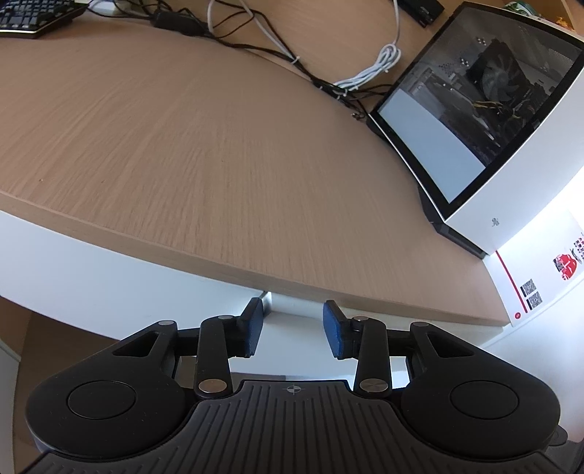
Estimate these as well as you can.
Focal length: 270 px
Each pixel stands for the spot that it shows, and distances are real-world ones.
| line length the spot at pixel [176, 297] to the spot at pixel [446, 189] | 346 millimeters |
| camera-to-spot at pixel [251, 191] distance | 170 millimeters |
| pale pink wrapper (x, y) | Not in this picture |
